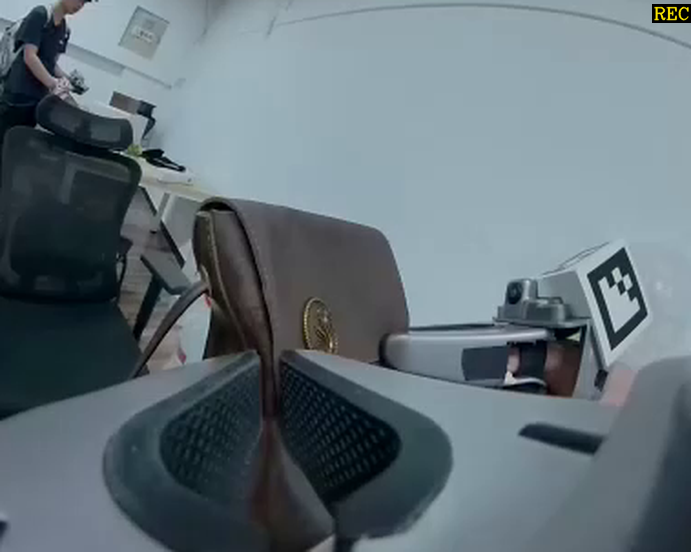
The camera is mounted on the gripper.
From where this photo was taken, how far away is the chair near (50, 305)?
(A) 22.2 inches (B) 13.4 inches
(A) 22.2 inches

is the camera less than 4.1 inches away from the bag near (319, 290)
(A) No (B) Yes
(A) No

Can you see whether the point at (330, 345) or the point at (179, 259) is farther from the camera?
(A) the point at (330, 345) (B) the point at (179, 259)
(B) the point at (179, 259)

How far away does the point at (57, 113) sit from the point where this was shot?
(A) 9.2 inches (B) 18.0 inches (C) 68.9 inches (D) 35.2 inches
(B) 18.0 inches

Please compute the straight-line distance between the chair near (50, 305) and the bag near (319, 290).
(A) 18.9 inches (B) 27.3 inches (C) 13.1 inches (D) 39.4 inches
(D) 39.4 inches

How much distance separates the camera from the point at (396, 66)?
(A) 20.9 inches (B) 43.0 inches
(B) 43.0 inches

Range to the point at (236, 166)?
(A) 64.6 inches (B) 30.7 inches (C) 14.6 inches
(A) 64.6 inches

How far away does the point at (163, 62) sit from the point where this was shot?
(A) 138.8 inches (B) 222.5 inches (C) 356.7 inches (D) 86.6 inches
(D) 86.6 inches

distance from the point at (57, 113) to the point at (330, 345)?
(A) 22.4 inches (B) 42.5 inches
(B) 42.5 inches

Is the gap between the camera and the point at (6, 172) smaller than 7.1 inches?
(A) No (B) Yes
(A) No

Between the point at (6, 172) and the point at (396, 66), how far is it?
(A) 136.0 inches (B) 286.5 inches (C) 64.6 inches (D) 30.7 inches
(C) 64.6 inches

